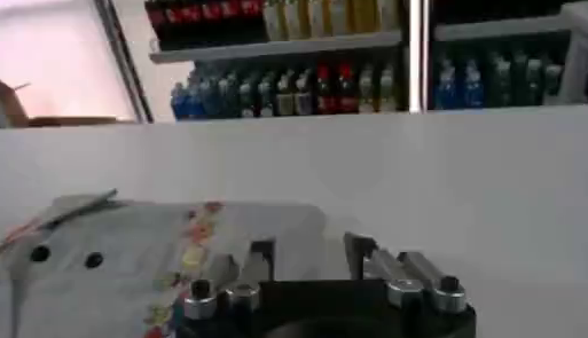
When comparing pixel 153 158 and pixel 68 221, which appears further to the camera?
pixel 153 158

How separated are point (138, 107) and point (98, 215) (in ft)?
6.751

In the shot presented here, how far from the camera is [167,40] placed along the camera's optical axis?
1.379 m

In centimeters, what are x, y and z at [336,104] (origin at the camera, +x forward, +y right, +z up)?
(128.6, 14.4, 21.7)

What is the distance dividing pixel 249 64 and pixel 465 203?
1.322 meters

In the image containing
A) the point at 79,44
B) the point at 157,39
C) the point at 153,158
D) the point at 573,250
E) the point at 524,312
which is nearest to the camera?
the point at 524,312

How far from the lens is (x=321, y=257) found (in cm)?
29.8

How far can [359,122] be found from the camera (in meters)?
0.493

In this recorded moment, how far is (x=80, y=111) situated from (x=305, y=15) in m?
1.901

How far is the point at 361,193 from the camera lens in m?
0.362

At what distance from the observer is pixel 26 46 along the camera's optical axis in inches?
90.92

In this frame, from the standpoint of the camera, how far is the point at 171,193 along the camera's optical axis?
41.3cm

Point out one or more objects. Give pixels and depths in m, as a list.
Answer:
- shirt [103,281]: 0.308 m

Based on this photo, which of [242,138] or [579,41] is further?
[579,41]

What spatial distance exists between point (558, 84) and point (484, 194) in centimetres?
99.5

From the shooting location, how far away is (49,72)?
2368mm

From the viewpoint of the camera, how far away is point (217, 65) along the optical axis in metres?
1.585

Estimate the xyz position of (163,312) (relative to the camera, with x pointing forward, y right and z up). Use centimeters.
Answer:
(27.0, -9.2, -10.1)
